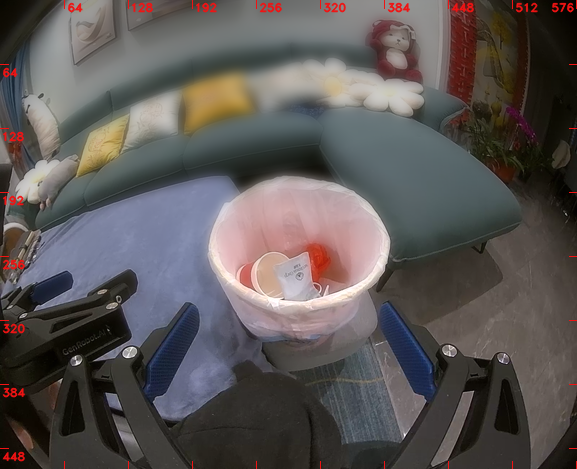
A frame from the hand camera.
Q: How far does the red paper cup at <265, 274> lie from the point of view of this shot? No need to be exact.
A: Estimated at 31 cm.
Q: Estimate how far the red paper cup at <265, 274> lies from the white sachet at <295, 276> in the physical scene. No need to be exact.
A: approx 5 cm
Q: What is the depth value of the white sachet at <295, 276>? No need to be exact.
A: About 34 cm.
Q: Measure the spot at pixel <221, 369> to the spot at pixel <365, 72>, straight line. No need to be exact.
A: Straight line: 175 cm.
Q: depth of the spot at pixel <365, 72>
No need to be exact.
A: Close to 117 cm.
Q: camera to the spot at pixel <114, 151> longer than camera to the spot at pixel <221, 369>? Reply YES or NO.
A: YES
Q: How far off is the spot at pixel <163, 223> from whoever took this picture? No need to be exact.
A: It's roughly 48 cm from the lens.
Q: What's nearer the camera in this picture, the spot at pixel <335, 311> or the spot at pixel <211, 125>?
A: Should be the spot at pixel <335, 311>.
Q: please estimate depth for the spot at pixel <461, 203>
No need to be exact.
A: Estimated at 56 cm.
